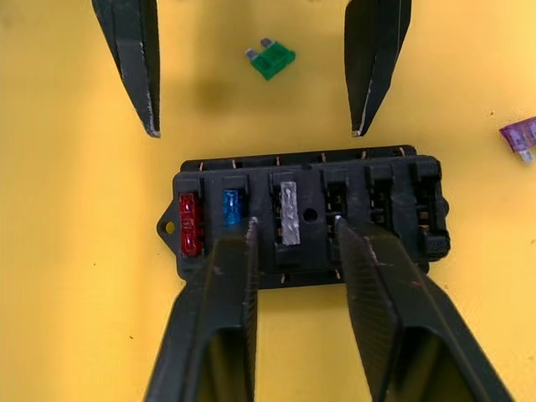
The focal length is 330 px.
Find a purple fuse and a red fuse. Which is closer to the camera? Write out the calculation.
Purple fuse: at (520, 144), depth ≈ 14.8 cm
Red fuse: at (190, 213), depth ≈ 10.9 cm
Compare the depths: 10.9 < 14.8
Closer to the camera: red fuse
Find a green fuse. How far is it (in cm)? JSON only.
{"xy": [276, 56], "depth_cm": 15.3}
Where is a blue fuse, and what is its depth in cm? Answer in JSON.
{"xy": [231, 196], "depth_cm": 11.0}
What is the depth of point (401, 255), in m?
0.072
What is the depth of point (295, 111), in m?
0.148
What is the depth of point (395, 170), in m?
0.113
